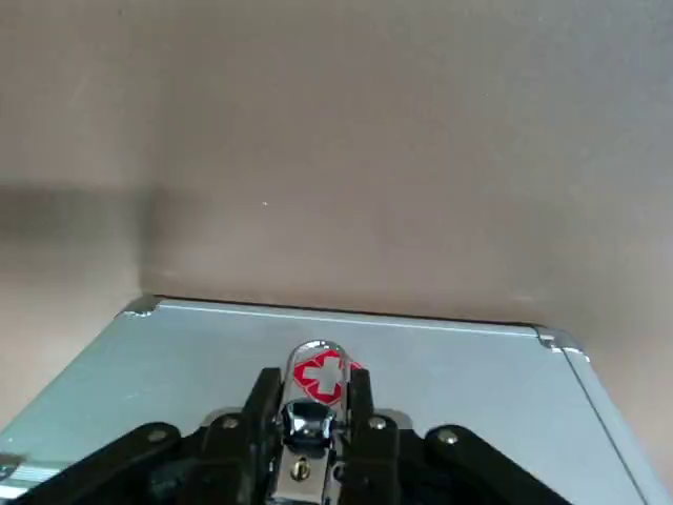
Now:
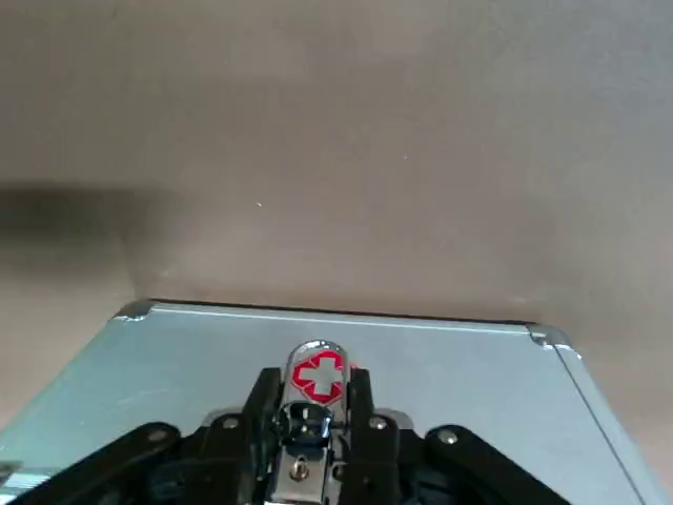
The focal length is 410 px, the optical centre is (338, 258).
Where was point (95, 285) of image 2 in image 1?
[99, 284]
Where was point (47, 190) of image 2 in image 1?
[52, 190]
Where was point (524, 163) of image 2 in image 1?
[529, 163]
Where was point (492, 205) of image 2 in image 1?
[497, 206]
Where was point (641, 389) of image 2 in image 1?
[648, 392]
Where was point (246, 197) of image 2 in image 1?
[250, 197]
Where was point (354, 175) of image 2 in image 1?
[358, 175]
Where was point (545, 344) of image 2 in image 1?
[553, 347]
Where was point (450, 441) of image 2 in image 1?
on the gripper
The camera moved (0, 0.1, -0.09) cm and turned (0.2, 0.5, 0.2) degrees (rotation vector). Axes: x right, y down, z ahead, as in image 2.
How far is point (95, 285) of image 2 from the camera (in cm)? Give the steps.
Match in image 1: (99, 284)
Lens distortion: small
Without the rotation = (99, 284) rotated by (-0.2, -0.5, -0.2) degrees = (94, 286)
Parallax in x = 94 - 95 = -1 px, too small to triangulate
Depth ≈ 24.9 cm
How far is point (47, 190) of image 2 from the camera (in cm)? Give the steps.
Match in image 1: (52, 190)
Lens distortion: small
Without the rotation = (52, 190) rotated by (-0.2, -0.5, -0.2) degrees = (47, 192)
Parallax in y = 192 - 190 = 2 px, too small to triangulate
Depth ≈ 22.2 cm
